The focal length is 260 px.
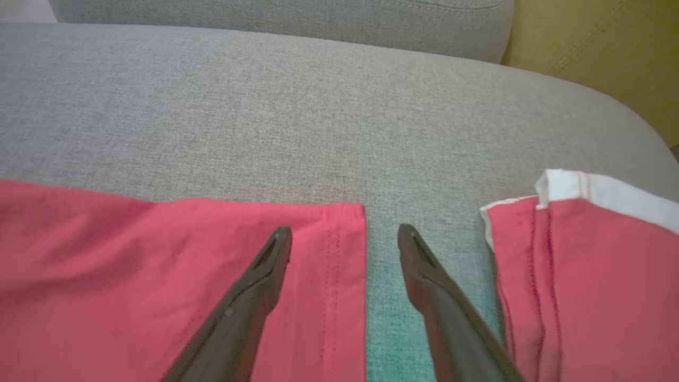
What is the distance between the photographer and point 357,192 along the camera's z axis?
0.448 ft

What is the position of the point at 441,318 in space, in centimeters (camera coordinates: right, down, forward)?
(2.8, 2.8, 6.9)

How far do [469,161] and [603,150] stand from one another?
111 millimetres

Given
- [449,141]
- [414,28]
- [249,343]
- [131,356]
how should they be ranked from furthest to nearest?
[414,28] > [449,141] > [131,356] > [249,343]

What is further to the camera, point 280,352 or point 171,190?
point 171,190

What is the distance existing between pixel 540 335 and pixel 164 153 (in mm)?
190

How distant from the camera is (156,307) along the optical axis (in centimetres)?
10.3

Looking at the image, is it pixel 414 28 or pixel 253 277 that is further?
pixel 414 28

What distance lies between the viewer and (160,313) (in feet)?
0.34

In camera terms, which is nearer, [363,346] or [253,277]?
[253,277]

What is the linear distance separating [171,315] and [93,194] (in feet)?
0.20

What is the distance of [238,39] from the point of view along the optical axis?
187mm

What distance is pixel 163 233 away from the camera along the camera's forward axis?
0.358ft

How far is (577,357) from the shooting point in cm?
8.8

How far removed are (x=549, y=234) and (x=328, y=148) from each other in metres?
0.11

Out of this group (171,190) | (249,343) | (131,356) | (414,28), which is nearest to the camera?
(249,343)

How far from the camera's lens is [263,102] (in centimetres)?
15.4

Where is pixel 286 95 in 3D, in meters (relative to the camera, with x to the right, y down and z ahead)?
(-0.031, -0.071, 0.158)

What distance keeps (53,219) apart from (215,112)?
89 millimetres

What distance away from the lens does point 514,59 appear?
31.8 cm

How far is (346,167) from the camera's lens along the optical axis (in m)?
0.14

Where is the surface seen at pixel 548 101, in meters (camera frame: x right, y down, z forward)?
(0.156, -0.082, 0.187)

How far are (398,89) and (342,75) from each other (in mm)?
38
